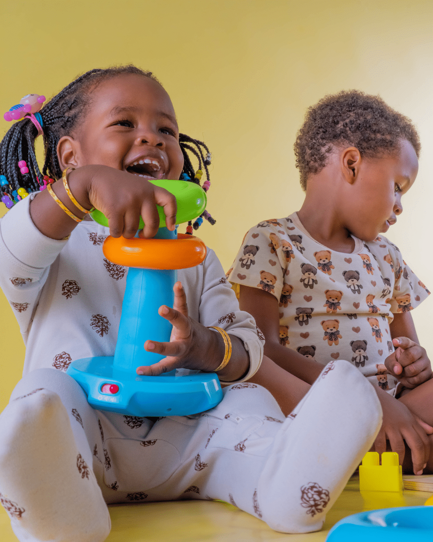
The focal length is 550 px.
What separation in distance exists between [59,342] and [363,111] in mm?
741

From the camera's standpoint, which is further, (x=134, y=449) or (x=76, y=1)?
(x=76, y=1)

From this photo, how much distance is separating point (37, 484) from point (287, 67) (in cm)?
162

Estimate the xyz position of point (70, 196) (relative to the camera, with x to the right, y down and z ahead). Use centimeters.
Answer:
(-14, -7, 51)

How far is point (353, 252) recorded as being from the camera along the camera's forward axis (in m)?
1.00

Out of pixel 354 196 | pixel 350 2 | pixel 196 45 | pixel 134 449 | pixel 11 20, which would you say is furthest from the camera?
pixel 350 2

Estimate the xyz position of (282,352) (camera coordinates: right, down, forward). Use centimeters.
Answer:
(10, 12, 83)

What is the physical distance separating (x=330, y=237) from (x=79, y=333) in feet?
1.82

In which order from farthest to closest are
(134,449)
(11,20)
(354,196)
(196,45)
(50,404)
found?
1. (196,45)
2. (11,20)
3. (354,196)
4. (134,449)
5. (50,404)

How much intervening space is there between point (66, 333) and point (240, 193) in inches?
42.0

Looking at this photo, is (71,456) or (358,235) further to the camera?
(358,235)

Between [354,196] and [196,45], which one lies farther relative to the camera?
[196,45]

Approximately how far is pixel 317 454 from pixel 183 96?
4.22 feet

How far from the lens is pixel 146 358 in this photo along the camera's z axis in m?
0.54

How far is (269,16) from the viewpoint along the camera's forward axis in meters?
1.70

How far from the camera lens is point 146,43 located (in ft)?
4.83

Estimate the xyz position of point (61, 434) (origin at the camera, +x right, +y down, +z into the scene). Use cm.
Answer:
(-10, 11, 37)

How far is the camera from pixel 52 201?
0.52 meters

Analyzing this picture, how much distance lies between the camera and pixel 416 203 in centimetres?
196

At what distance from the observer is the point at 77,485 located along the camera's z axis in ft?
1.25

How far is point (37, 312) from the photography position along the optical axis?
0.63 metres

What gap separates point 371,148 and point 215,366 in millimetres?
600

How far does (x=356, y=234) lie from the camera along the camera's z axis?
1.02m
